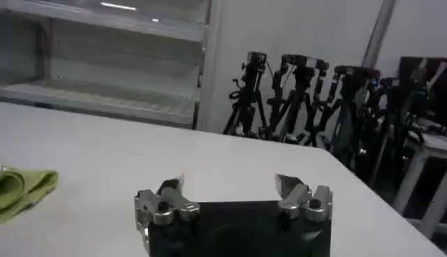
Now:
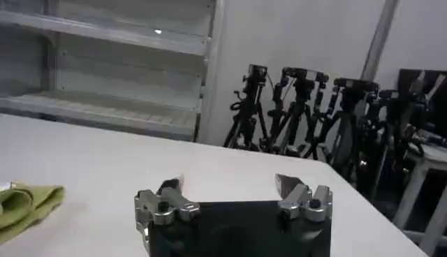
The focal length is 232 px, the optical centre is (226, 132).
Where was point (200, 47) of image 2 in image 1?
[198, 34]
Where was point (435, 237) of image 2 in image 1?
[432, 224]
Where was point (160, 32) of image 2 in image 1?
[157, 19]
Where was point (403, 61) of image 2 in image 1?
[404, 49]
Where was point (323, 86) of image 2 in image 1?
[323, 74]
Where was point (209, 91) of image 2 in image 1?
[208, 80]
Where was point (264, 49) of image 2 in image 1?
[263, 36]
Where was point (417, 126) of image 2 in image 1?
[417, 115]
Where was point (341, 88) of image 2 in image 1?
[342, 76]
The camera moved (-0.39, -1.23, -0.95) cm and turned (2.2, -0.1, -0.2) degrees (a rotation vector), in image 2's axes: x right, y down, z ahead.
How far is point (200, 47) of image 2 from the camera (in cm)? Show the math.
Match in image 1: (198, 34)
Lens distortion: small
With the camera's turn undone = (198, 34) rotated by (-2.2, 0.1, 0.2) degrees = (199, 44)
Parallax in y = 44 − 47 = -3 px, too small to triangulate
Estimated depth ≈ 100.7 cm
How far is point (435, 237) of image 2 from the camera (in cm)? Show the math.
Match in image 1: (432, 224)
Lens distortion: small
With the camera's turn undone = (432, 224) rotated by (-2.2, 0.1, 0.2) degrees = (436, 235)
Parallax in y = 235 − 237 = -2 px, too small to triangulate
Estimated depth ≈ 109.2 cm
